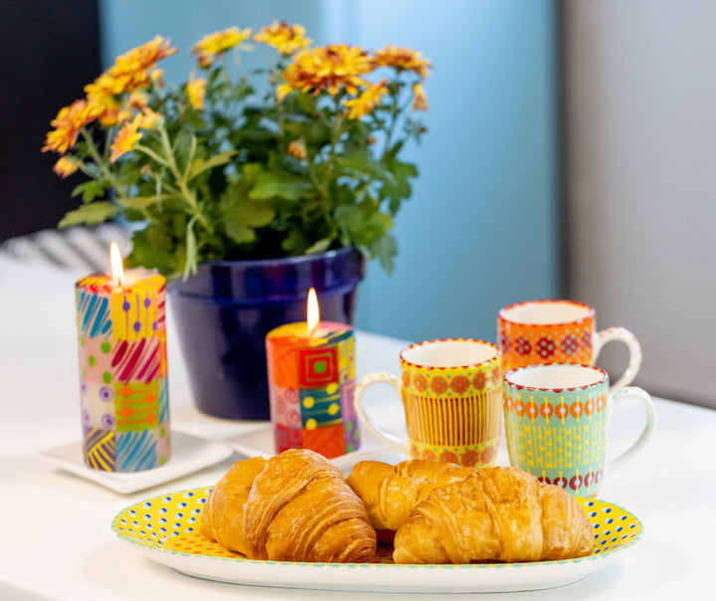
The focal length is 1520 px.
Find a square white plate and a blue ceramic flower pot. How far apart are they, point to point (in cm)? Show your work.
Square white plate: at (135, 482), depth ~ 121.5 cm
Blue ceramic flower pot: at (248, 317), depth ~ 135.3 cm
Gap across the image ~ 15.2 cm
Depth gap = 135.3 - 121.5 = 13.8 cm
Total distance = sqrt(gap across the image**2 + depth gap**2) = sqrt(15.2**2 + 13.8**2) = 20.5 cm
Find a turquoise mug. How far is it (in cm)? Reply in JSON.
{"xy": [566, 423], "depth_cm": 109.3}
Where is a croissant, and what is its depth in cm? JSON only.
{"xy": [494, 521], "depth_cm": 99.3}
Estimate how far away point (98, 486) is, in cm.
124.6
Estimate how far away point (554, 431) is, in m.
1.10
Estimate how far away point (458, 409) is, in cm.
115.5
